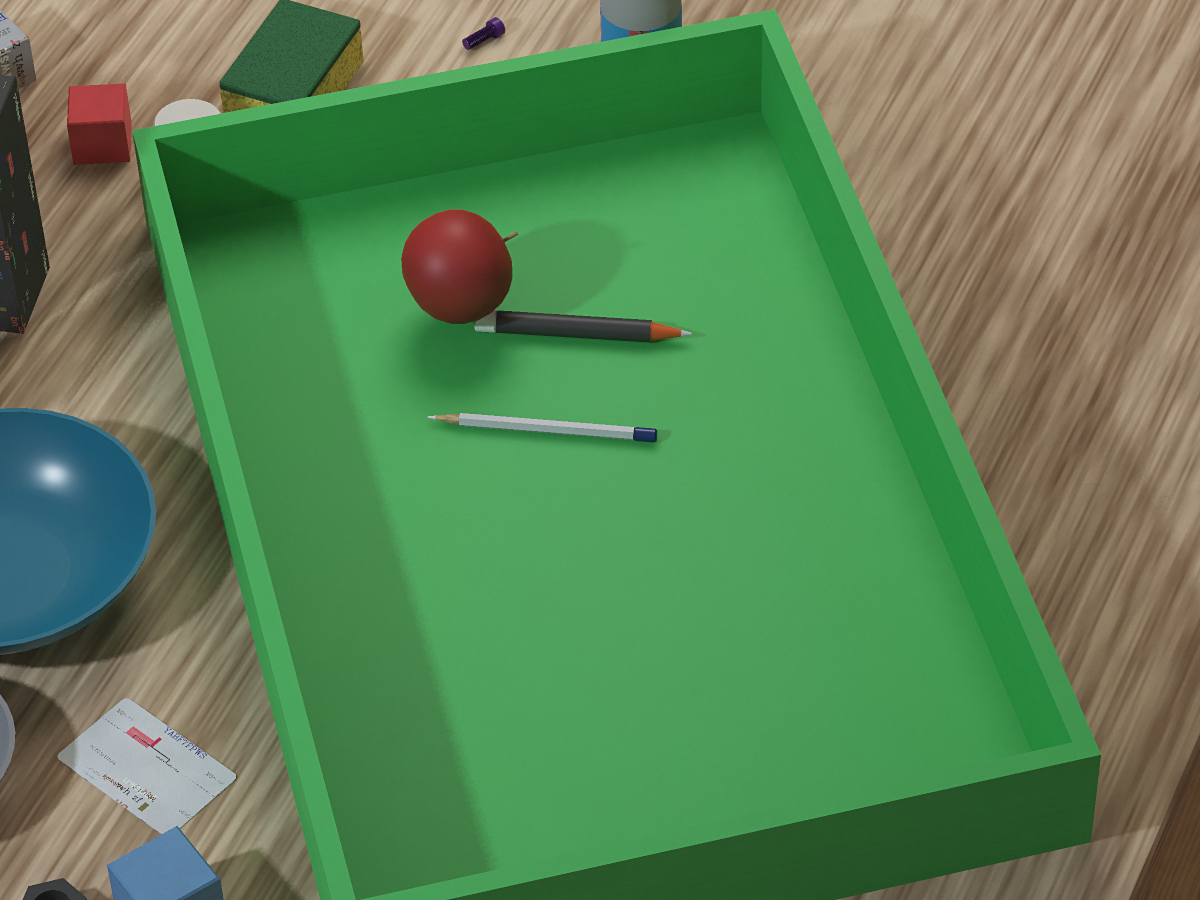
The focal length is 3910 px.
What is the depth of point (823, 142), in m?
2.318
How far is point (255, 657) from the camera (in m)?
2.158
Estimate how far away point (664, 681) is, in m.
2.137
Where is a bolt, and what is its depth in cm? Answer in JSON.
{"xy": [485, 33], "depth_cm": 249.0}
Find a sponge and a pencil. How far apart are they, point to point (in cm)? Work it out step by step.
Sponge: at (293, 57), depth ≈ 243.8 cm
Pencil: at (550, 427), depth ≈ 225.7 cm
Gap across the image ≈ 28.3 cm
Depth gap = 243.8 - 225.7 = 18.1 cm
Straight-line distance = √(gap across the image² + depth gap²) = √(28.3² + 18.1²) = 33.6 cm
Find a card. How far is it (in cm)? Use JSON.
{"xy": [146, 767], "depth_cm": 210.7}
